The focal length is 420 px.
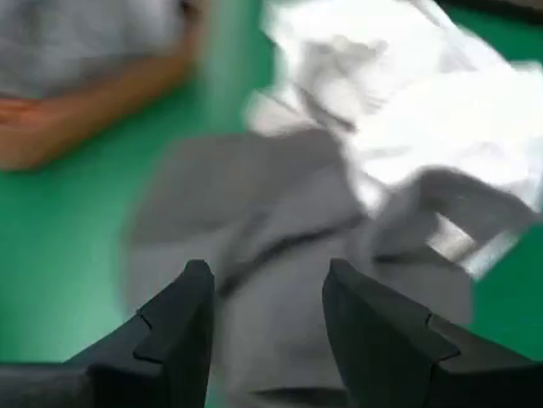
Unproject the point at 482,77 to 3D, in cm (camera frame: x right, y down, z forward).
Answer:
(18.5, -11.2, 38.7)

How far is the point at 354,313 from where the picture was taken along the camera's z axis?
8.5 cm

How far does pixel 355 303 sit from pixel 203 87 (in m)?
0.372

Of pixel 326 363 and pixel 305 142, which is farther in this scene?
pixel 305 142

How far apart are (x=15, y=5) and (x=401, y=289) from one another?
1.096 feet

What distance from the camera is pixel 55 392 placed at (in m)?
0.033

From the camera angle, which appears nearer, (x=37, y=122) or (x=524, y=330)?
(x=37, y=122)

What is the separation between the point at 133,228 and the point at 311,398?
0.620 feet

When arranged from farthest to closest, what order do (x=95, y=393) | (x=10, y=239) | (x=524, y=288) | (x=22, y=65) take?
(x=524, y=288)
(x=10, y=239)
(x=22, y=65)
(x=95, y=393)

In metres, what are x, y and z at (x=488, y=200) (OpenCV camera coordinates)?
(0.158, -0.003, 0.321)

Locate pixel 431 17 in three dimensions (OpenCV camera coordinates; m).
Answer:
(0.164, -0.194, 0.450)

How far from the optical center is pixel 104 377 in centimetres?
3.5

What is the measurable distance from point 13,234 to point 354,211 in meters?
0.280

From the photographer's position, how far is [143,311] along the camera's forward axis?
0.072m

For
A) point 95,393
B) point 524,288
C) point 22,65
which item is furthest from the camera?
point 524,288

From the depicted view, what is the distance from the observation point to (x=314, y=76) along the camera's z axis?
0.404 meters

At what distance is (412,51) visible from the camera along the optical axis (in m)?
0.395

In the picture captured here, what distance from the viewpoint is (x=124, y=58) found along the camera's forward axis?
1.044ft

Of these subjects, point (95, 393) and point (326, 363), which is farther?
point (326, 363)

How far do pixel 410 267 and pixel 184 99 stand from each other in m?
0.260

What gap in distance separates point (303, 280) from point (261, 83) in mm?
236

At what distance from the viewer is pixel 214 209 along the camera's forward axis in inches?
13.78

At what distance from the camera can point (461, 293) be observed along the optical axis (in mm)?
329
